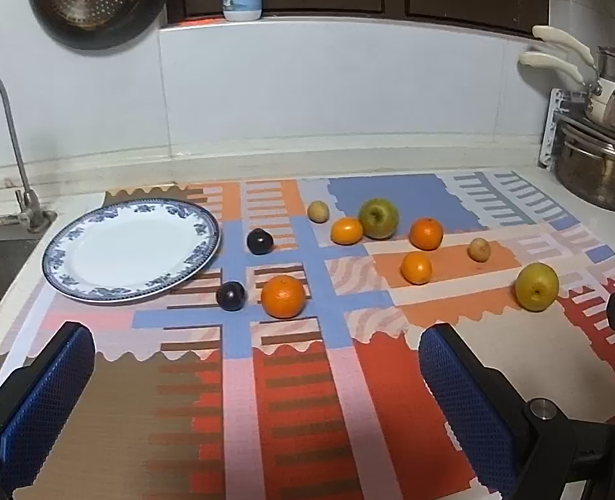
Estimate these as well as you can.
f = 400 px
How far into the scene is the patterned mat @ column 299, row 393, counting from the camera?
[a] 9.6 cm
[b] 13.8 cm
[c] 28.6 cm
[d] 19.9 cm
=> [c]
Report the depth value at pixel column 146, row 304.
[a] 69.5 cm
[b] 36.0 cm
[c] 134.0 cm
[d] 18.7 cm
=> [b]
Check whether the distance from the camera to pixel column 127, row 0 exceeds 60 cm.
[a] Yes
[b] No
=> [b]
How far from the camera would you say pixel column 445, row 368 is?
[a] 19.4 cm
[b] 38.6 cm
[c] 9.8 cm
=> [c]
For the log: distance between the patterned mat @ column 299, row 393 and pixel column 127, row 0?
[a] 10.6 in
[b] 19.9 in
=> [b]
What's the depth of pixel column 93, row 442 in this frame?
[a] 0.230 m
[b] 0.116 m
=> [a]
